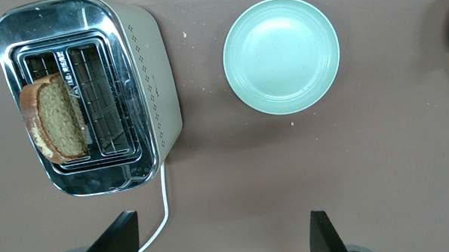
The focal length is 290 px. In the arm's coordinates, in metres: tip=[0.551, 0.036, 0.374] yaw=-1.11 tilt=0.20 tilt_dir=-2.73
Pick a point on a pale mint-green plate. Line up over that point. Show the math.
Pale mint-green plate: pixel (281, 54)
Going straight down, the gripper lands at: (239, 83)
Error right in the image ≈ 0.075 m
Error up in the image ≈ 0.048 m
Image right, in the arm's axes = (cos(yaw), sin(yaw)) = (cos(-1.11), sin(-1.11)) = (0.445, -0.896)
Image up, in the arm's axes = (-sin(yaw), cos(yaw)) = (0.896, 0.445)
Move = error right · image right + error up · image up = 0.075 · (0.445, -0.896) + 0.048 · (0.896, 0.445) = (0.076, -0.046) m
Target = tip + move = (0.551, 0.036) + (0.076, -0.046) = (0.627, -0.010) m
Length of the move = √(0.076² + (-0.046)²) = 0.089 m
Lined up to begin with (within 0.02 m)? 0.089 ≥ 0.02, so no
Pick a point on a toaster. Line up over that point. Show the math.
Toaster: pixel (104, 46)
Going straight down, the gripper lands at: (239, 83)
Error right in the image ≈ -0.151 m
Error up in the image ≈ 0.082 m
Image right, in the arm's axes = (cos(yaw), sin(yaw)) = (cos(-1.11), sin(-1.11)) = (0.445, -0.896)
Image up, in the arm's axes = (-sin(yaw), cos(yaw)) = (0.896, 0.445)
Move = error right · image right + error up · image up = -0.151 · (0.445, -0.896) + 0.082 · (0.896, 0.445) = (0.006, 0.172) m
Target = tip + move = (0.551, 0.036) + (0.006, 0.172) = (0.557, 0.208) m
Length of the move = √(0.006² + 0.172²) = 0.172 m
Lined up to begin with (within 0.02 m)? 0.172 ≥ 0.02, so no
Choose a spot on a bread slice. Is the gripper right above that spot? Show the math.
Bread slice: pixel (53, 115)
Going straight down, the gripper lands at: (239, 83)
Error right in the image ≈ -0.214 m
Error up in the image ≈ 0.006 m, after correcting for the viewing angle (in raw pixels, the point is below the landing spot)
Image right, in the arm's axes = (cos(yaw), sin(yaw)) = (cos(-1.11), sin(-1.11)) = (0.445, -0.896)
Image up, in the arm's axes = (-sin(yaw), cos(yaw)) = (0.896, 0.445)
Move = error right · image right + error up · image up = -0.214 · (0.445, -0.896) + 0.006 · (0.896, 0.445) = (-0.090, 0.194) m
Target = tip + move = (0.551, 0.036) + (-0.090, 0.194) = (0.461, 0.230) m
Length of the move = √((-0.090)² + 0.194²) = 0.214 m
Lined up (within 0.02 m)? 0.214 ≥ 0.02, so no
